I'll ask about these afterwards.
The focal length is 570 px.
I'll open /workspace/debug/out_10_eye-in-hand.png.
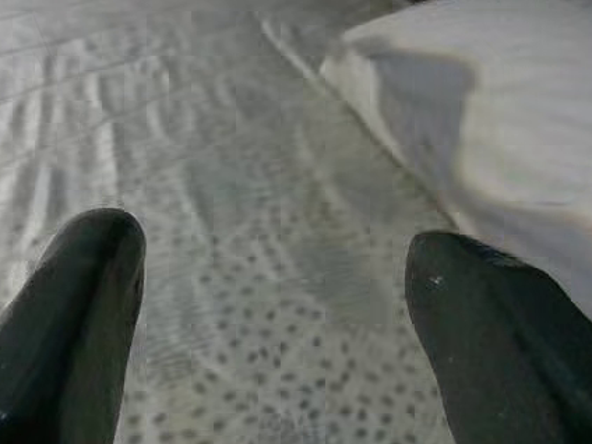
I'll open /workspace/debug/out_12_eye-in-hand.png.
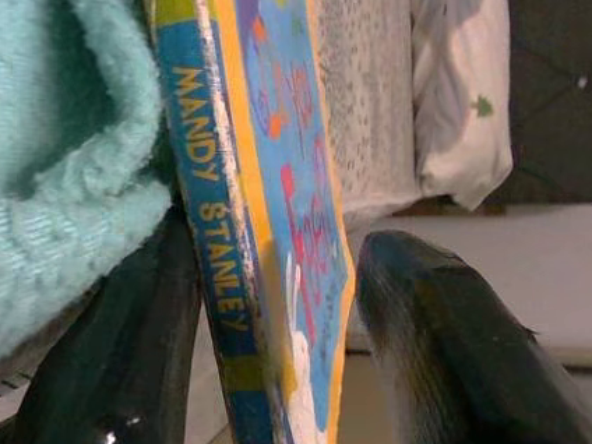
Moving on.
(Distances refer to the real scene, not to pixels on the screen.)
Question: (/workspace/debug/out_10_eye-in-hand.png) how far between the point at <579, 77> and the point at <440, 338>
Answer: 45.7 centimeters

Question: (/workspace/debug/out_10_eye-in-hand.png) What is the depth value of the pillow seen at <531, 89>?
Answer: 49.1 centimeters

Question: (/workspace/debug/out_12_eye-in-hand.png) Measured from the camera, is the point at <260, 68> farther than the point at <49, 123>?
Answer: yes

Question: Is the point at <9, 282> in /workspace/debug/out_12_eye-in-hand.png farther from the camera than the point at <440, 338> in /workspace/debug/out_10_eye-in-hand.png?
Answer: no

